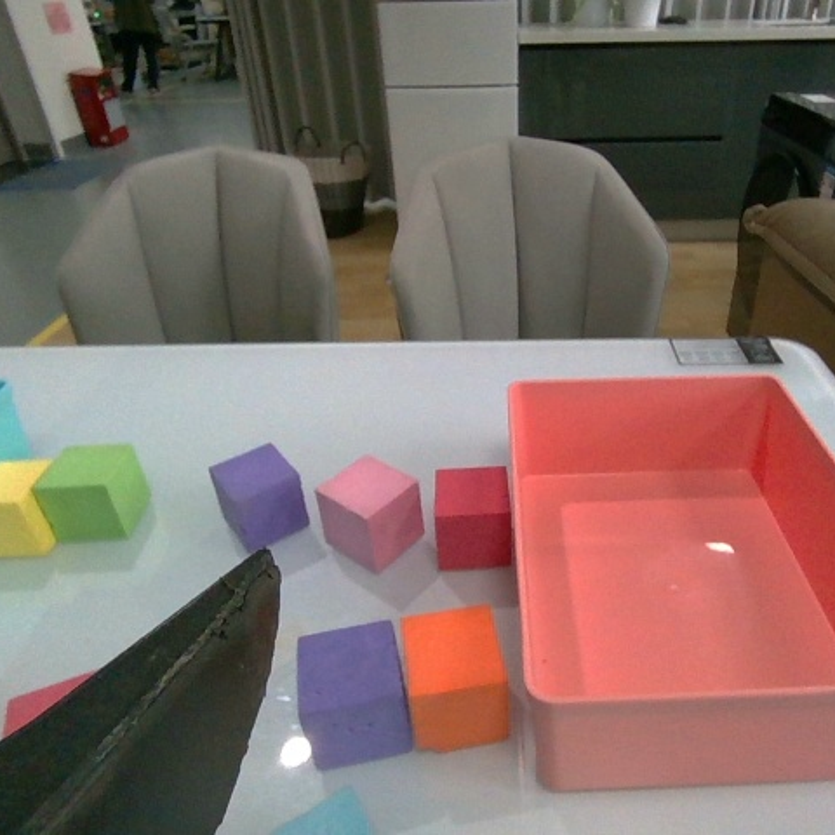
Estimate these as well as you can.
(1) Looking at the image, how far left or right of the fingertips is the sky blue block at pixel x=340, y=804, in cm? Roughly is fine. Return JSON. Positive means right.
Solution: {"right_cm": -11}
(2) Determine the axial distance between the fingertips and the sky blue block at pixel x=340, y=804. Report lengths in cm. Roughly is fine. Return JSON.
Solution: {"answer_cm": 16}
